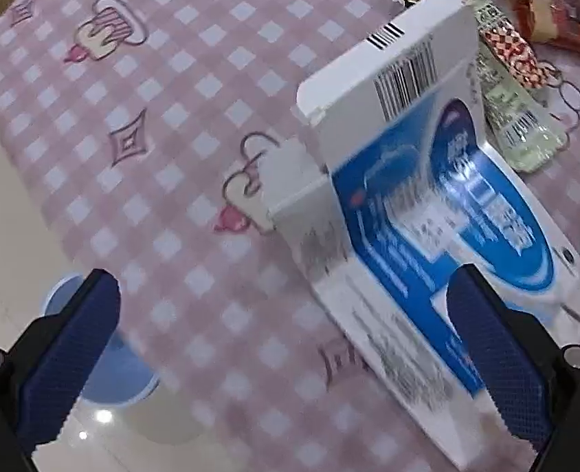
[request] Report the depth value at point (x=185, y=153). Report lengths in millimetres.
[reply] 200 millimetres
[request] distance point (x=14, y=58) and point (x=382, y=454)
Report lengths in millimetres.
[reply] 302 millimetres
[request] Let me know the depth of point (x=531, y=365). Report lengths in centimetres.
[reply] 7.7 centimetres
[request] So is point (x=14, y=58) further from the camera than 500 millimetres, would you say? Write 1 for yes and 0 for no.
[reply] 0
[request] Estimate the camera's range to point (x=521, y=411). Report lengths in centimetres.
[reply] 7.8 centimetres
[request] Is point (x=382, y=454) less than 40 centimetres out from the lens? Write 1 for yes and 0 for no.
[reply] 1
